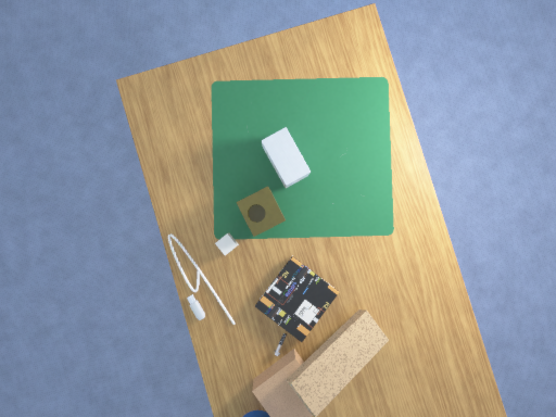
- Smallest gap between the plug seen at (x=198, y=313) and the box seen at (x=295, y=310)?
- roughly 10 cm
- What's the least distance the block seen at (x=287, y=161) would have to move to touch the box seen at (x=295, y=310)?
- roughly 14 cm
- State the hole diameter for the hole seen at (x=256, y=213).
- roughly 3 cm
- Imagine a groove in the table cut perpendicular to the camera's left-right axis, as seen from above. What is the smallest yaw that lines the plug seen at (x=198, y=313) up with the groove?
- roughly 31 degrees
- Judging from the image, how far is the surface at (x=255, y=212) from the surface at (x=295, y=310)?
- roughly 21 cm
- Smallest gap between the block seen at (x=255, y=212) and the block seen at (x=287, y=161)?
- roughly 3 cm
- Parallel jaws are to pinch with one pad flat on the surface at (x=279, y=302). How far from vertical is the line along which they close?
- roughly 0 degrees
